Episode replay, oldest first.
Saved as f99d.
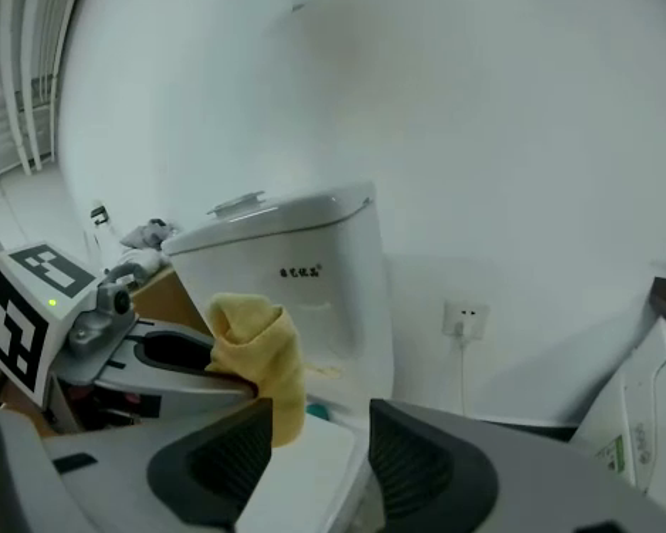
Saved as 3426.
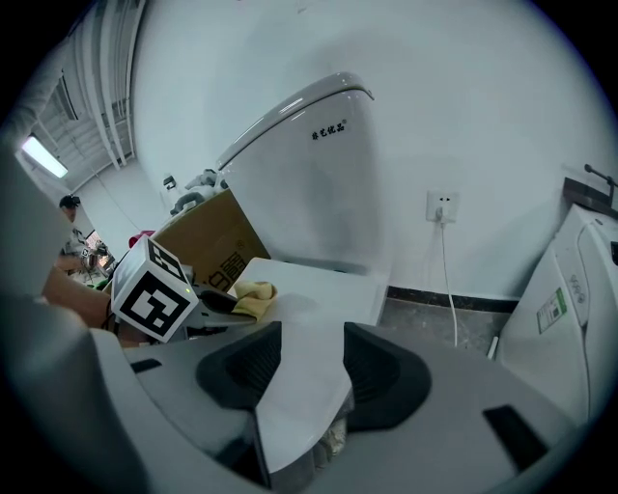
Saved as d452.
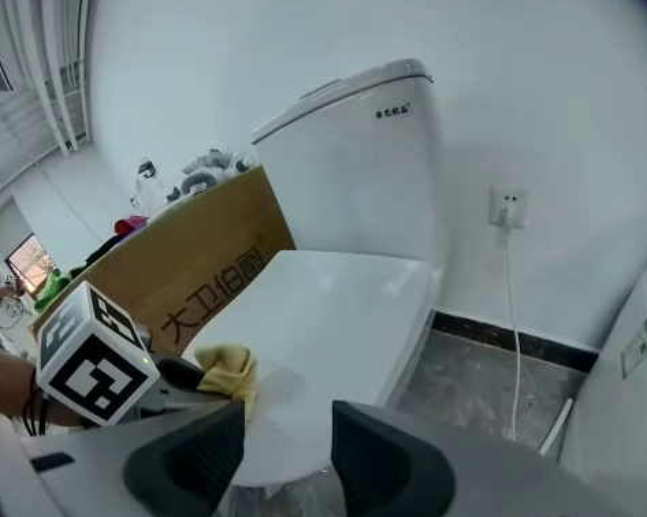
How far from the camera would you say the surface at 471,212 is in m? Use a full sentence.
The depth of the surface at 471,212 is 0.468 m.
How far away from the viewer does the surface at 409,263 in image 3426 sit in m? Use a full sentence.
Seen from the camera, the surface at 409,263 in image 3426 lies at a depth of 0.459 m.
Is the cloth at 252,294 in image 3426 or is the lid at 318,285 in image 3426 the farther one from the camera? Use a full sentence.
Out of the cloth at 252,294 in image 3426 and the lid at 318,285 in image 3426, the one further from the camera is the lid.
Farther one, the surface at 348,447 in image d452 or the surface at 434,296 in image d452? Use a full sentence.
When the surface at 348,447 in image d452 and the surface at 434,296 in image d452 are compared by camera distance, the farther is the surface at 434,296 in image d452.
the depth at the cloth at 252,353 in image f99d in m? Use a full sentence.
The cloth at 252,353 in image f99d lies at roughly 0.123 m from the camera.
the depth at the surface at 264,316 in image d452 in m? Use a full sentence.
The z-distance from the camera to the surface at 264,316 in image d452 is 0.356 m.
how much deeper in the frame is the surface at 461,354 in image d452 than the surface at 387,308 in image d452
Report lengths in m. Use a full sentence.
Measured from the camera, the surface at 461,354 in image d452 sits behind the surface at 387,308 in image d452 by 0.299 m.
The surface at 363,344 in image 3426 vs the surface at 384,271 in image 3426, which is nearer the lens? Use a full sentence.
When the surface at 363,344 in image 3426 and the surface at 384,271 in image 3426 are compared by distance to the camera, the closer is the surface at 363,344 in image 3426.
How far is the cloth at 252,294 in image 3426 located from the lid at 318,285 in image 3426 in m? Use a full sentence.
The actual distance between the cloth at 252,294 in image 3426 and the lid at 318,285 in image 3426 is close to 0.118 m.
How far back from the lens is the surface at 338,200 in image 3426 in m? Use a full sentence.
The camera is separated from the surface at 338,200 in image 3426 by 0.216 m.
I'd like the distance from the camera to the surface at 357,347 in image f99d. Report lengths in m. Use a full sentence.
From the lens, the surface at 357,347 in image f99d is about 0.234 m away.
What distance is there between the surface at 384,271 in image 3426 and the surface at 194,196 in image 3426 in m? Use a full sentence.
Taking depth into account, the surface at 384,271 in image 3426 and the surface at 194,196 in image 3426 are 0.672 m apart.
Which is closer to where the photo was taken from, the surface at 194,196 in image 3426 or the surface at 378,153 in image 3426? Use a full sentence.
Of the surface at 194,196 in image 3426 and the surface at 378,153 in image 3426, the one in front from the camera's view is the surface at 378,153 in image 3426.
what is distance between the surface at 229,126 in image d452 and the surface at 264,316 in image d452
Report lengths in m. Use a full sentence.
The real-world distance between the surface at 229,126 in image d452 and the surface at 264,316 in image d452 is approximately 0.770 m.
